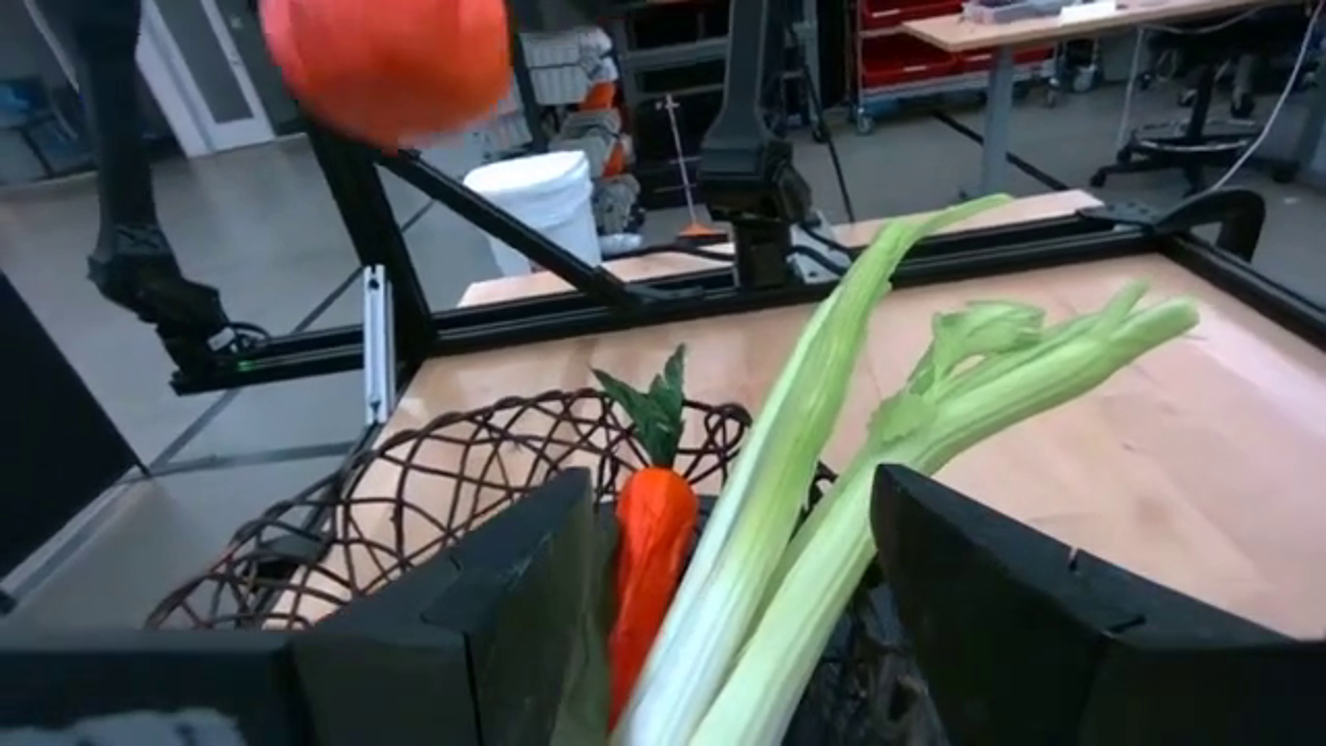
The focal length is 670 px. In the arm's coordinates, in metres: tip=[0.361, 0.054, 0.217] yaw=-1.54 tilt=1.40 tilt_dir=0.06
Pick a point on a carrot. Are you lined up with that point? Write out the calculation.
Carrot: at (647, 543)
Spot straight below the gripper: below the picture
Gap right in the picture ~ -0.048 m
Gap up in the picture ~ 0.146 m
Picture right, in the arm's axes = (cos(yaw), sin(yaw)) = (cos(-1.54), sin(-1.54)) = (0.031, -1.000)
Picture up, in the arm's axes = (-sin(yaw), cos(yaw)) = (1.000, 0.031)
Move = gap right * picture right + gap up * picture up = -0.048 * (0.031, -1.000) + 0.146 * (1.000, 0.031) = (0.145, 0.053) m
Target = tip + move = (0.361, 0.054) + (0.145, 0.053) = (0.506, 0.107) m
Length of the move = sqrt(0.145**2 + 0.053**2) = 0.154 m
Lined up (within 0.02 m)? 0.154 >= 0.02, so no
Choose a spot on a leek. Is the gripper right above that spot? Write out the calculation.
Leek: at (784, 432)
Spot straight below the gripper: below the picture
Gap right in the picture ~ 0.020 m
Gap up in the picture ~ 0.127 m
Picture right, in the arm's axes = (cos(yaw), sin(yaw)) = (cos(-1.54), sin(-1.54)) = (0.031, -1.000)
Picture up, in the arm's axes = (-sin(yaw), cos(yaw)) = (1.000, 0.031)
Move = gap right * picture right + gap up * picture up = 0.020 * (0.031, -1.000) + 0.127 * (1.000, 0.031) = (0.128, -0.016) m
Target = tip + move = (0.361, 0.054) + (0.128, -0.016) = (0.489, 0.038) m
Length of the move = sqrt(0.128**2 + (-0.016)**2) = 0.129 m
Lined up (within 0.02 m)? 0.129 >= 0.02, so no
